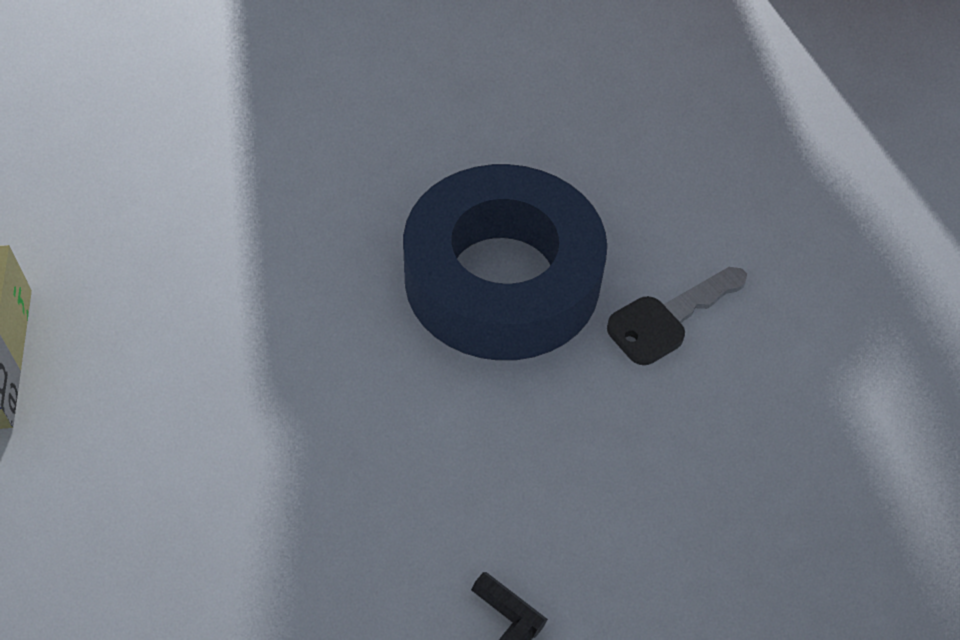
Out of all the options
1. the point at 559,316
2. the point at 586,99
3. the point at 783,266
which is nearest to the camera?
the point at 559,316

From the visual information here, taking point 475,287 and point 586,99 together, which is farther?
point 586,99

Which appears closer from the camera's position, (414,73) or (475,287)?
(475,287)

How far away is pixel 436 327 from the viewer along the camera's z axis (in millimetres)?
334

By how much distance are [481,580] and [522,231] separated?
0.116 metres

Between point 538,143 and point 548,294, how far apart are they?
7.9 cm

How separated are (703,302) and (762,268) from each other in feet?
0.086

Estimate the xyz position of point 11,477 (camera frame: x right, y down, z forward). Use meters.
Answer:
(-0.127, 0.043, 0.309)

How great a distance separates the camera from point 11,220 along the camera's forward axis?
1.182 feet

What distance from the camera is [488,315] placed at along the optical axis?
32.1 centimetres

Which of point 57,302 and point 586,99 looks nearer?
point 57,302

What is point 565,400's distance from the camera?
32.8 cm

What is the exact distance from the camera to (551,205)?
0.345 m

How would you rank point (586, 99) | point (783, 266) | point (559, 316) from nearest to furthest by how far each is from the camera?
point (559, 316), point (783, 266), point (586, 99)

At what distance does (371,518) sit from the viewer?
30.6cm

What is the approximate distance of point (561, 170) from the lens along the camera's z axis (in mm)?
379

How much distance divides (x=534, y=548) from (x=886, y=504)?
0.322 ft

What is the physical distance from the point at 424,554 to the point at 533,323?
71 millimetres

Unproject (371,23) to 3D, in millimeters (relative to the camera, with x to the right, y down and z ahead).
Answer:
(-40, -109, 417)

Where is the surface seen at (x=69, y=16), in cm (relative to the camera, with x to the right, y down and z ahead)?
(-14.9, -11.0, 41.5)

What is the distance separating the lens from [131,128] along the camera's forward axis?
38.4 cm

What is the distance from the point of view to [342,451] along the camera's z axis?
0.317 meters

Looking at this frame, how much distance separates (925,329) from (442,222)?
15.0 centimetres
